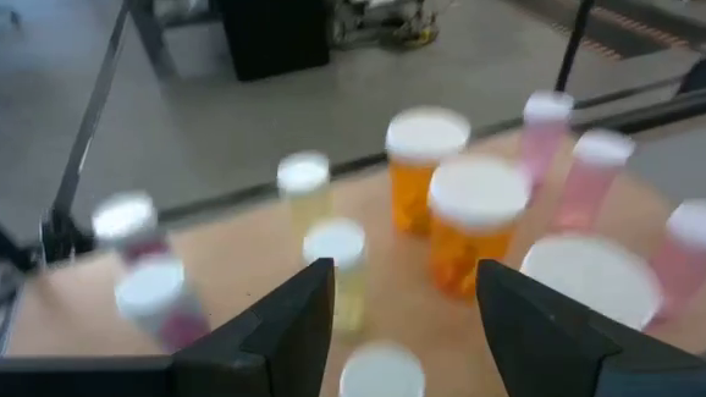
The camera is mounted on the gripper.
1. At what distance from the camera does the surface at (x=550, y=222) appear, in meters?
0.257
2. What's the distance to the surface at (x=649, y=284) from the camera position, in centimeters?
13.6
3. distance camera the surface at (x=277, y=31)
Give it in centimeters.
240.6
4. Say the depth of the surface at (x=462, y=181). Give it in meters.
0.192
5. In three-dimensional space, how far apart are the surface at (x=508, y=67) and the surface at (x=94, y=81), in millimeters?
2657
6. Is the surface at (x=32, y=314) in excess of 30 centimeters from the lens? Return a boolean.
false
